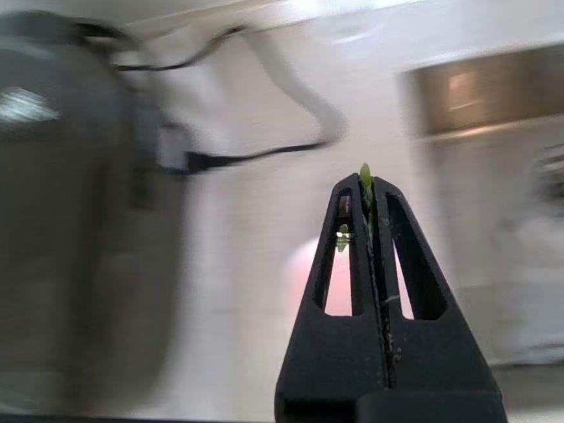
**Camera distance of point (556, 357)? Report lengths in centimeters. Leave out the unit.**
55.0

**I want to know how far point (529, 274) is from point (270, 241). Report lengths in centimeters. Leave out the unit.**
41.3

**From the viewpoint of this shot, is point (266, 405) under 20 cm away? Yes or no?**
No.

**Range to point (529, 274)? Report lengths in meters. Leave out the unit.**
0.602

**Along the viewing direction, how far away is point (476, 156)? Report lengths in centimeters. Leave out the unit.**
66.2

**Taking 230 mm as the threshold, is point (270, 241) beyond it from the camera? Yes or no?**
Yes.

